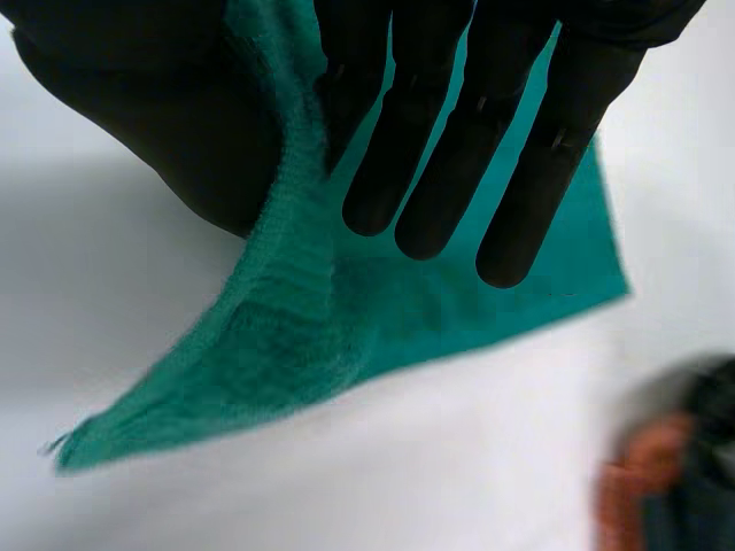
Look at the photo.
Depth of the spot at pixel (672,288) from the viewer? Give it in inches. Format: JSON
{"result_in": 15.8}
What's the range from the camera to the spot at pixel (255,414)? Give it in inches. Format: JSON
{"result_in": 8.2}
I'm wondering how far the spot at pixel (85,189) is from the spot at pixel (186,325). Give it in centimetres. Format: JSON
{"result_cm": 7.0}
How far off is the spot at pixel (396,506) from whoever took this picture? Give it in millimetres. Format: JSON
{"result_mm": 241}
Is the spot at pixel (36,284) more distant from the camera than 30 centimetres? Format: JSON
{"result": false}
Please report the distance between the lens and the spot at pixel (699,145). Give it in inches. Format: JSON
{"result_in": 17.8}
